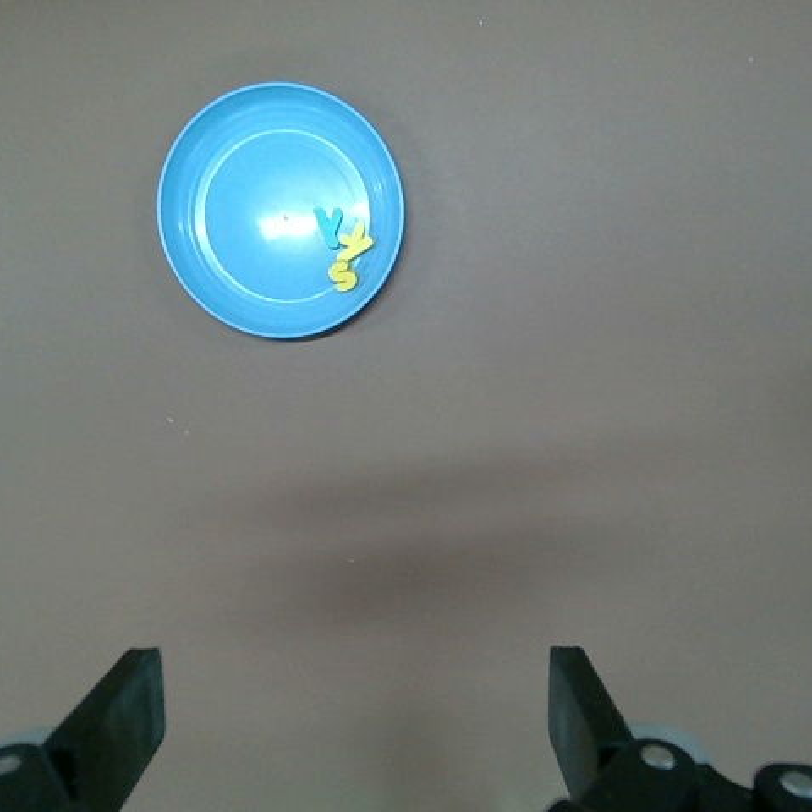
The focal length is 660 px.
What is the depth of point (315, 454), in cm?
57.6
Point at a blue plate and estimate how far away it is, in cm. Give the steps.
Position in the image: (279, 151)
Edges: (280, 83), (280, 337)
Span in pixels = 337 − 83 = 254 px
True span ≈ 19.9 cm
Depth = focal length × true span ÷ span in pixels = 660 × 19.9 ÷ 254 = 51.7 cm
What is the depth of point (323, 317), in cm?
54.3
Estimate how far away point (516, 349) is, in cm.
55.6
